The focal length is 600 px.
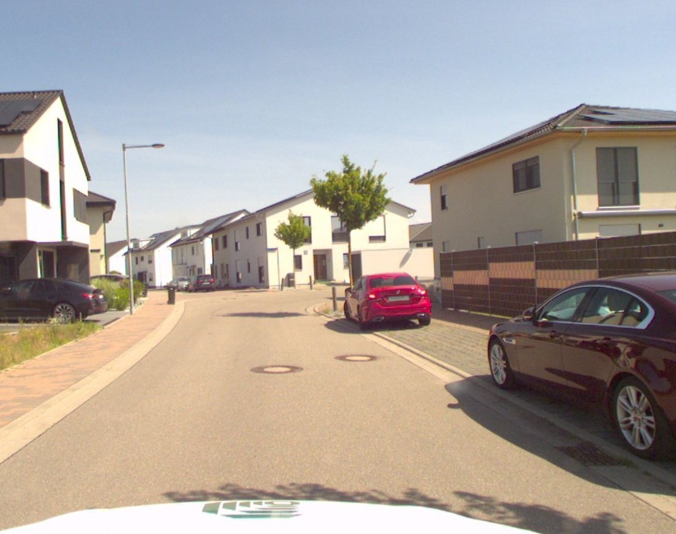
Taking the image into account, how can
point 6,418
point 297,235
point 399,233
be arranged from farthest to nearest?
point 399,233 > point 297,235 > point 6,418

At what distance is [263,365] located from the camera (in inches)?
394

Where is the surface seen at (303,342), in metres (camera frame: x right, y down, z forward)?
(-0.85, 1.65, 13.20)

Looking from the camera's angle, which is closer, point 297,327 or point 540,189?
point 297,327

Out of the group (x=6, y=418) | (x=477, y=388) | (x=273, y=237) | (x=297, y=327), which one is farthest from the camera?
(x=273, y=237)

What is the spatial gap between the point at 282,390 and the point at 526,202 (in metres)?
19.0

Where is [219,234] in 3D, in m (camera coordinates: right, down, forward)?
(-12.64, -3.31, 61.56)

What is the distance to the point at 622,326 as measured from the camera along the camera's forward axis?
218 inches

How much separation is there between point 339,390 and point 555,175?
1753 cm

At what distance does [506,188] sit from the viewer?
25.9 m

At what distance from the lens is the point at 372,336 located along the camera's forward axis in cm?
1447

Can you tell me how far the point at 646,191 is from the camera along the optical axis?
23.5 m

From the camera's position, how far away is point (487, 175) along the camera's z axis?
27115mm

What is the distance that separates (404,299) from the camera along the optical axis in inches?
601

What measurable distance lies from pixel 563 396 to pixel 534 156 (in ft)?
62.1

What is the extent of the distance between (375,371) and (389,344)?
3.40 m

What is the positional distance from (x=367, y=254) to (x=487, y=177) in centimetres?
1894

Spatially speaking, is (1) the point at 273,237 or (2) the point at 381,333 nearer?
(2) the point at 381,333

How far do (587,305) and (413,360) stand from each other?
4719 mm

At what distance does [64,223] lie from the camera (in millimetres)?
24143

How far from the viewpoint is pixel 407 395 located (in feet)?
25.1

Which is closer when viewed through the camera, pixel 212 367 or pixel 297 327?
pixel 212 367

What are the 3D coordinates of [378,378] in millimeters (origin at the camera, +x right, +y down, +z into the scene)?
(517, 1592, 8822)
